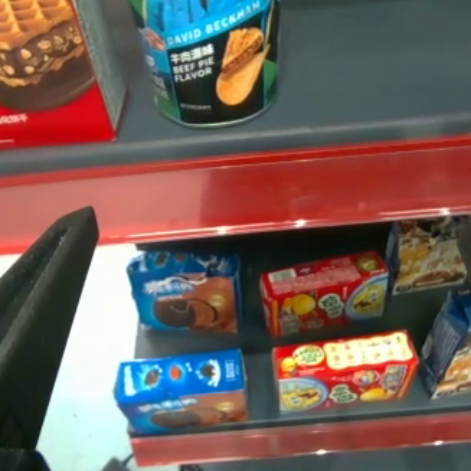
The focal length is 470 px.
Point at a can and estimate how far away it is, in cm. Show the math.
Location: (206, 28)
Opposite edges: (146, 59), (277, 59)
Span in pixels = 277 - 146 = 131 px
Physical span ~ 6.3 cm
Depth = focal length * physical span / span in pixels = 470 * 6.3 / 131 = 22.6 cm
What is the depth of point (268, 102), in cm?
24.9
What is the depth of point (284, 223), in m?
0.248
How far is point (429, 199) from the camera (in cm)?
24.2
